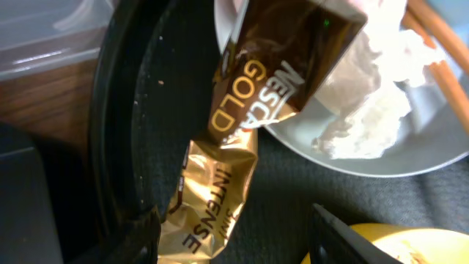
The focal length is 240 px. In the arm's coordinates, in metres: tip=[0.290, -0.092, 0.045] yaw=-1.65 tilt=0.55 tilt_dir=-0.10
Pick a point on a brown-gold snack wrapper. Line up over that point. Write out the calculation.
Brown-gold snack wrapper: pixel (292, 37)
Where the gripper would land: (232, 209)
Gap right in the picture ≈ 0.016 m
Gap up in the picture ≈ 0.060 m
Picture right, in the arm's axes = (cos(yaw), sin(yaw)) = (cos(-1.65), sin(-1.65)) = (-0.079, -0.997)
Picture up, in the arm's axes = (-sin(yaw), cos(yaw)) = (0.997, -0.079)
Move = gap right * picture right + gap up * picture up = 0.016 * (-0.079, -0.997) + 0.060 * (0.997, -0.079) = (0.059, -0.021) m
Target = tip + move = (0.290, -0.092) + (0.059, -0.021) = (0.349, -0.113) m
Distance to move = sqrt(0.059^2 + (-0.021)^2) = 0.063 m
Lined up to begin with (within 0.02 m)? 0.063 >= 0.02, so no
